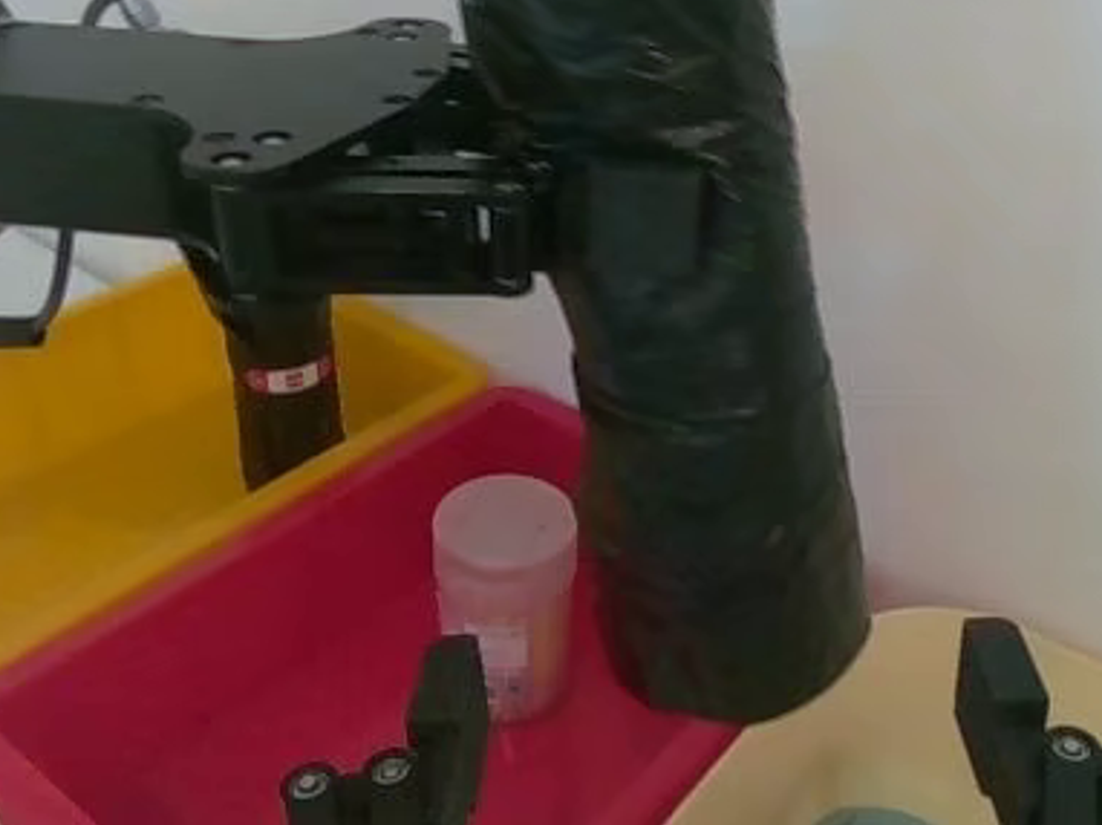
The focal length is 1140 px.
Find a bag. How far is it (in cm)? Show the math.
Position in the image: (688, 382)
Endpoints: (569, 327), (808, 271)
Span in the image = √((808 − 569)² + (327 − 271)²) = 245 px
True span ≈ 4.2 cm
Distance = focal length × true span / span in the image = 1140 × 4.2 / 245 = 19.5 cm
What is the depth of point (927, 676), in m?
0.385
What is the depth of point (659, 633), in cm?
21.9
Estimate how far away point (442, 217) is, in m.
0.173
